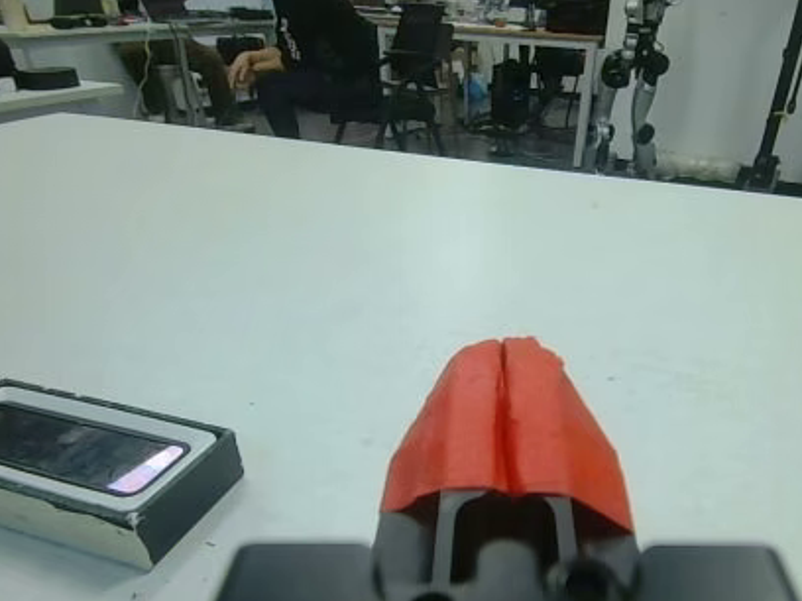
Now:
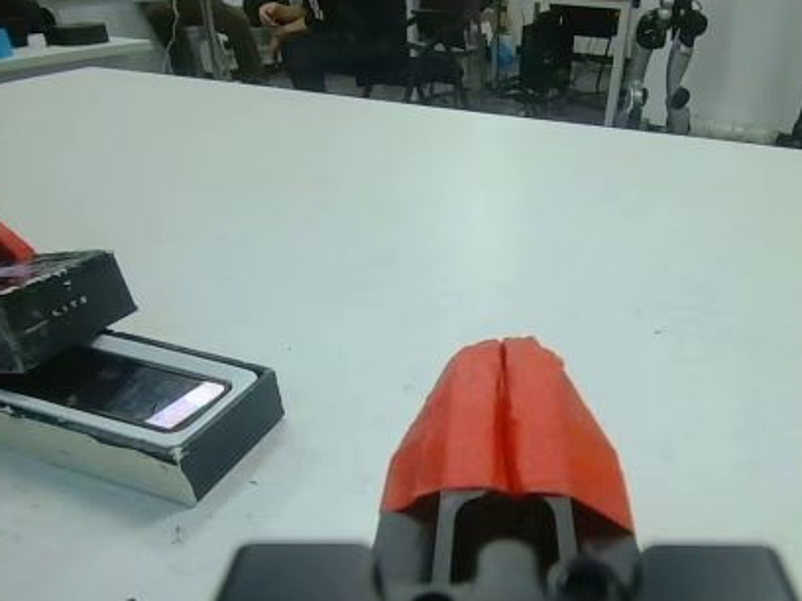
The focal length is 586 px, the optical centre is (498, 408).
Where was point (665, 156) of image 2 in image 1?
[629, 199]
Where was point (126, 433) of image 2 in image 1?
[83, 498]
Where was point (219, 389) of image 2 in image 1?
[177, 452]
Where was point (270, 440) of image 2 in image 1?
[227, 502]
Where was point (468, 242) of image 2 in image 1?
[433, 289]
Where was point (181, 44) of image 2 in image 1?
[154, 82]
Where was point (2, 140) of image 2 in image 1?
out of view
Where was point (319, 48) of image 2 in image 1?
[294, 86]
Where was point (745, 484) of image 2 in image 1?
[694, 530]
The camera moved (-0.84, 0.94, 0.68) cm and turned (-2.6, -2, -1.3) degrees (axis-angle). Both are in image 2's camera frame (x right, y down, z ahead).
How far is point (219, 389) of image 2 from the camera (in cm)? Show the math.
In image 1: (177, 452)
Lens distortion: small
With the camera's turn undone = (177, 452) rotated by (2.6, 2, 1.3) degrees = (203, 418)
Disparity in y = 418 - 389 = 29 px
Pixels from centre = 418 - 408 = 10 px
Depth = (focal length × move down - pixels from centre × move ahead) / disparity = (586 × 0.94 - 10 × 0.68) / 29 = (550.84 - 6.8) / 29 = 544.04 / 29 = 18.8 cm
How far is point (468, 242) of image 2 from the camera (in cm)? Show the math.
In image 1: (433, 289)
Lens distortion: small
With the camera's turn undone = (433, 289) rotated by (2.6, 2, 1.3) degrees = (456, 260)
Disparity in y = 260 - 242 = 18 px
Pixels from centre = 260 - 408 = -148 px
Depth = (focal length × move down - pixels from centre × move ahead) / disparity = (586 × 0.94 - (-148) × 0.68) / 18 = (550.84 - (-100.64)) / 18 = 651.48 / 18 = 36.2 cm
